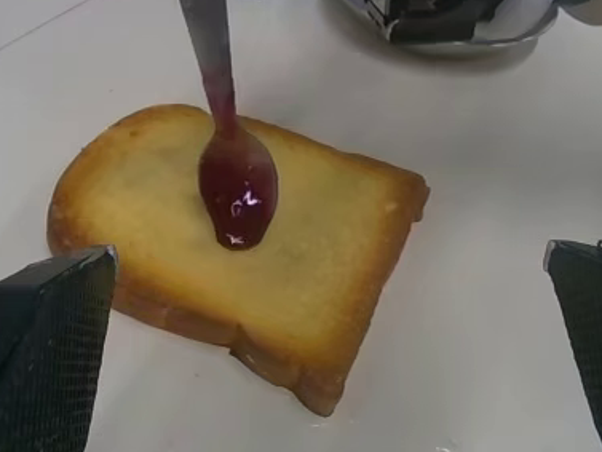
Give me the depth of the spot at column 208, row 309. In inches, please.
8.3 inches
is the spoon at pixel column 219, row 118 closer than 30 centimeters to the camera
yes
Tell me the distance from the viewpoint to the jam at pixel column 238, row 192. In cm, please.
22.6 centimeters
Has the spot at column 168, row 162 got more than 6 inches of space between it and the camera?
yes
